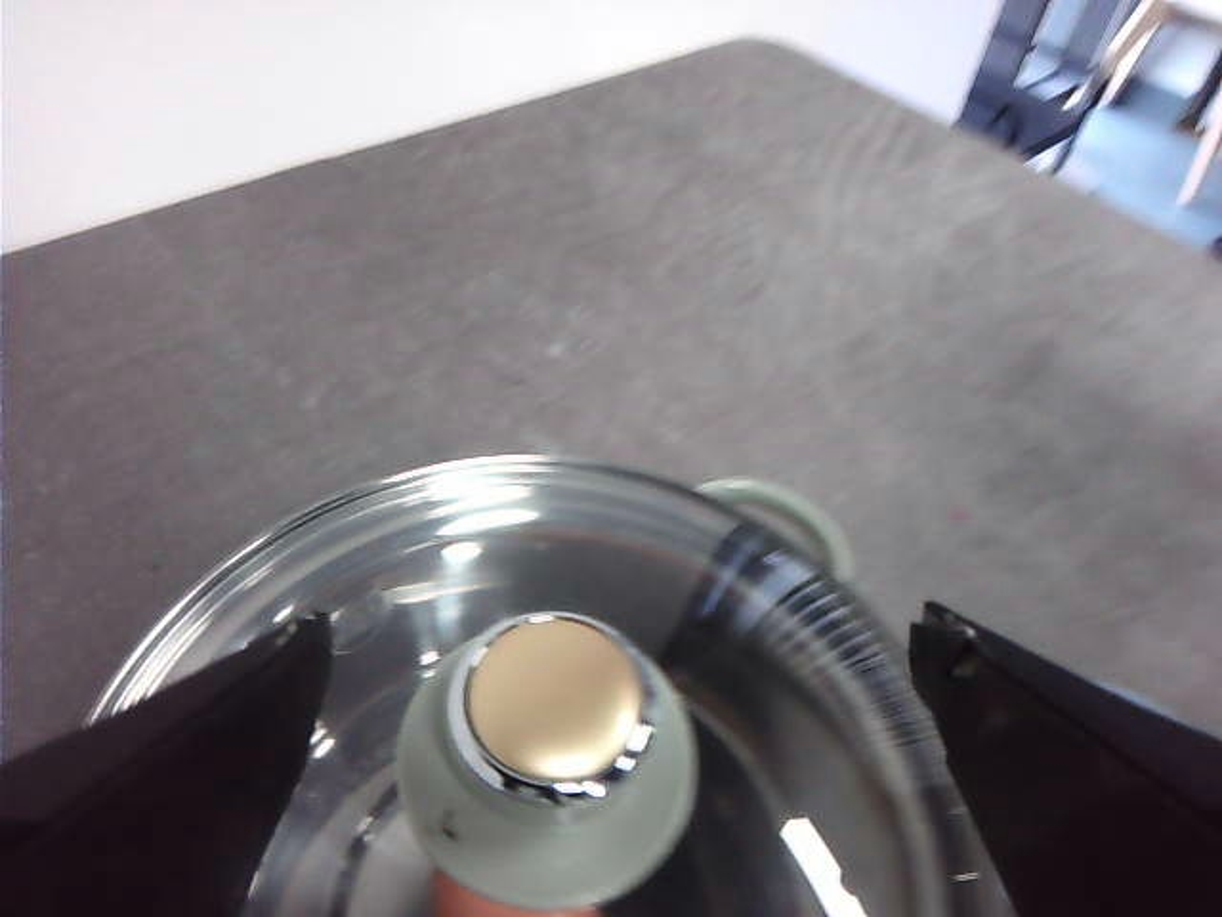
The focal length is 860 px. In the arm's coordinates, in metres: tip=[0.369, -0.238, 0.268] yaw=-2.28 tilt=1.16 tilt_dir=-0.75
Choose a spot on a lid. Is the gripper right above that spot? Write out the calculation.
Lid: at (871, 791)
Going straight down, the gripper lands at: (592, 865)
Offset right in the image ≈ 0.093 m
Offset up in the image ≈ 0.050 m
Image right, in the arm's axes = (cos(yaw), sin(yaw)) = (cos(-2.28), sin(-2.28)) = (-0.651, -0.759)
Image up, in the arm's axes = (-sin(yaw), cos(yaw)) = (0.759, -0.651)
Move = offset right * image right + offset up * image up = 0.093 * (-0.651, -0.759) + 0.050 * (0.759, -0.651) = (-0.023, -0.103) m
Goal = tip + move = (0.369, -0.238) + (-0.023, -0.103) = (0.346, -0.341) m
Length of the move = sqrt((-0.023)^2 + (-0.103)^2) = 0.106 m
Lined up (within 0.02 m)? 0.106 >= 0.02, so no
